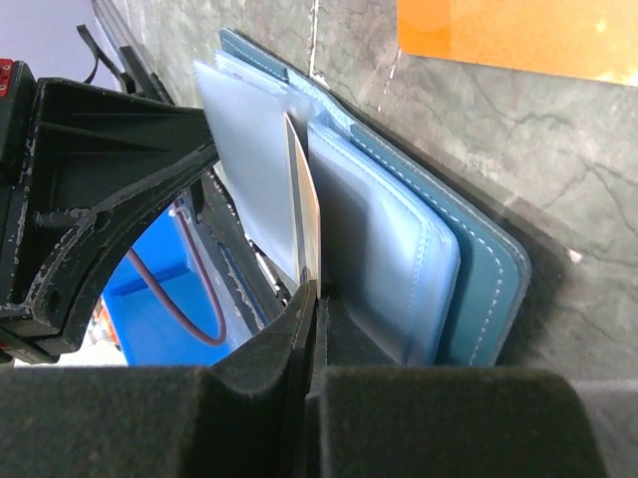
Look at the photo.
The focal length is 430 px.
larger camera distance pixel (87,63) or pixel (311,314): pixel (87,63)
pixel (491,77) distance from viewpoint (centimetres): 8
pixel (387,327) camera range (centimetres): 12
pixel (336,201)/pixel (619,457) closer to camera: pixel (619,457)
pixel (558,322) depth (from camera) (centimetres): 8
